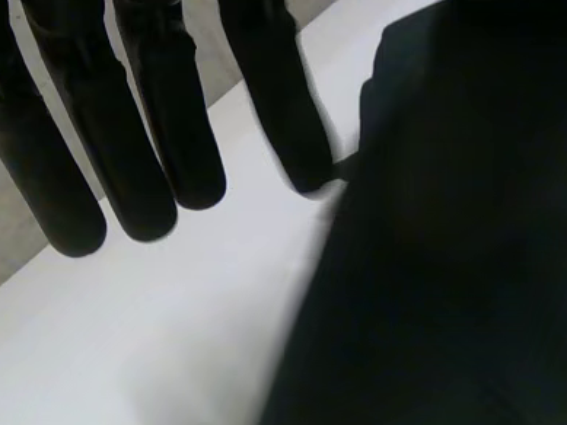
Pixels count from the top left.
Say the depth of pixel [331, 66]. A rough figure will do.
52 cm
Which sits in front relative to the camera, pixel [69, 136] or pixel [82, 318]?
Pixel [82, 318]
From the camera, how far is pixel [80, 163]? A rough figure will do.
59 cm
